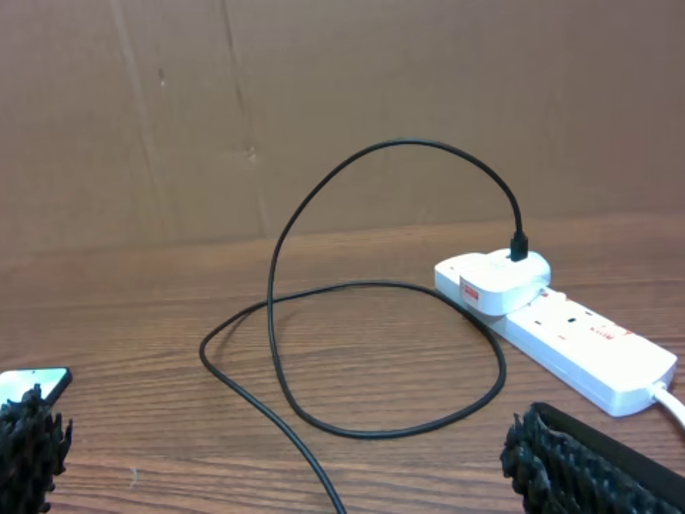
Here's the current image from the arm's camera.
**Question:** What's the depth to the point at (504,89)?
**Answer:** 55.7 cm or so.

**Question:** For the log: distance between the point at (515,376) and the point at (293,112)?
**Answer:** 39.8 cm or so.

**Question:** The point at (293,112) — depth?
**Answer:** That's 58.0 cm.

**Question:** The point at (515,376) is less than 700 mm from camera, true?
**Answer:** Yep

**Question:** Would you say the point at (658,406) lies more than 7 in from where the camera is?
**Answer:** Yep

